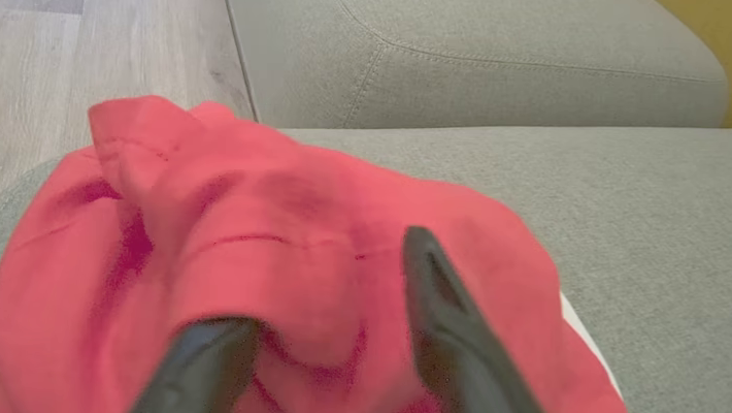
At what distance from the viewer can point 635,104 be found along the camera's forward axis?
59.5 centimetres

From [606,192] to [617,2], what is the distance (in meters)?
0.445

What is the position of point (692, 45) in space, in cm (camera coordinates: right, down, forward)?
(41.8, -20.6, 67.1)

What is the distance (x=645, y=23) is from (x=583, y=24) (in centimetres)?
12.7

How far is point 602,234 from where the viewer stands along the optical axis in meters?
0.322

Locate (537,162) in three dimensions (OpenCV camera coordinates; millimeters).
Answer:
(119, -31, 367)

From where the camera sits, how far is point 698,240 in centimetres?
34.7

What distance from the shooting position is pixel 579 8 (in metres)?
0.620

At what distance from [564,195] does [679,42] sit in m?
0.461

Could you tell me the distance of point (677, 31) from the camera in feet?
2.252

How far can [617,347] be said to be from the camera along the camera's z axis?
26.3cm

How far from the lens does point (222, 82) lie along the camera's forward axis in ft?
3.043

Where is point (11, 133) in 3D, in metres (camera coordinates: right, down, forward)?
(-0.514, -0.104, 0.710)

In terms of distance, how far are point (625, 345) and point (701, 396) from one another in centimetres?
3.8

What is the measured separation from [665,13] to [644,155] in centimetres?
44.1

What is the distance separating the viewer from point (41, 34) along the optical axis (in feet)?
2.887

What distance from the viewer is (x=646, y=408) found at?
244mm

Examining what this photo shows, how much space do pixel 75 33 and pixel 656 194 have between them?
0.966 m
